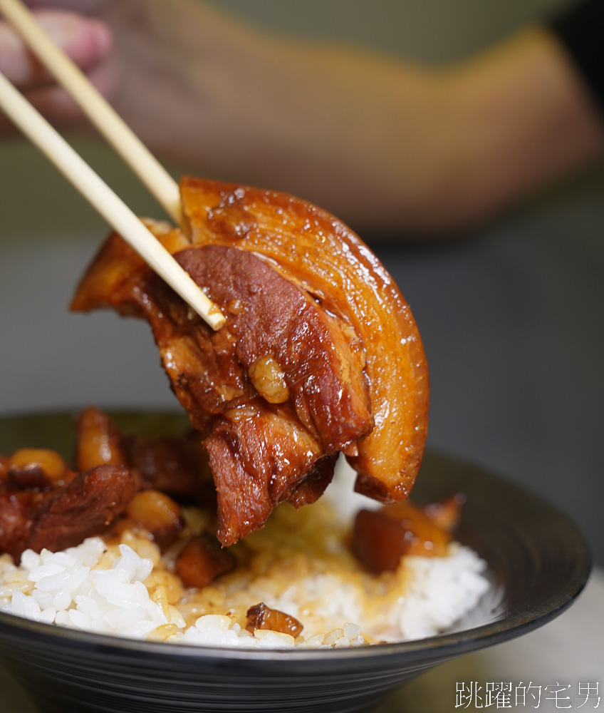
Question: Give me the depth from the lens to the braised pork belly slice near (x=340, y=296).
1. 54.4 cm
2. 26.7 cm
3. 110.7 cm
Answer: 2

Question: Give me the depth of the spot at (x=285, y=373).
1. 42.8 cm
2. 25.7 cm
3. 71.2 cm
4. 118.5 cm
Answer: 2

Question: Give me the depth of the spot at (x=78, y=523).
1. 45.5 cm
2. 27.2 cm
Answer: 2

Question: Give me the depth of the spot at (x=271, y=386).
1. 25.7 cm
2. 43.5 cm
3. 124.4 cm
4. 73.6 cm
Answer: 1

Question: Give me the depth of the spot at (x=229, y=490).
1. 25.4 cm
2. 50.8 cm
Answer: 1

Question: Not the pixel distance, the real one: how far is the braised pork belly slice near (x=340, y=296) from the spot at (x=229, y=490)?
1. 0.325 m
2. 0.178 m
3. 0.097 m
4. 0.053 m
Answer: 4

